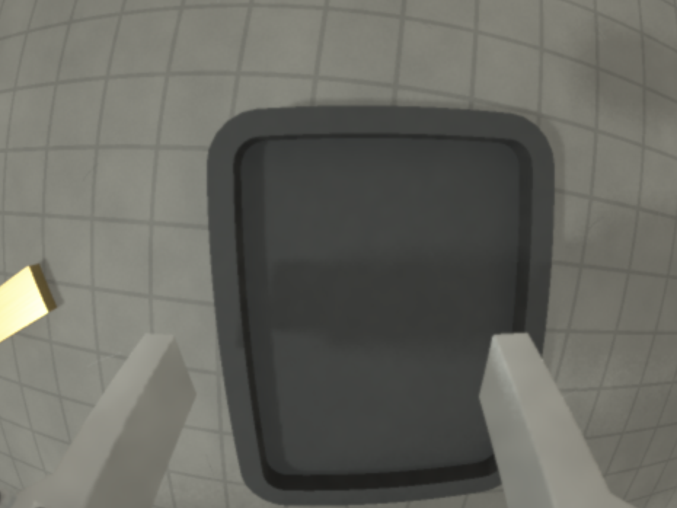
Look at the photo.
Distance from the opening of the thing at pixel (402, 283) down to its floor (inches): 0.4 inches
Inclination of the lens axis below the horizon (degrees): 82°
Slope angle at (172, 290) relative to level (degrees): 0°
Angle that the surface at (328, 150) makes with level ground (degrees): 0°
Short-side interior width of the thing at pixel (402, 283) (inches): 3.6 inches
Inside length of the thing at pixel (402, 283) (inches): 4.8 inches
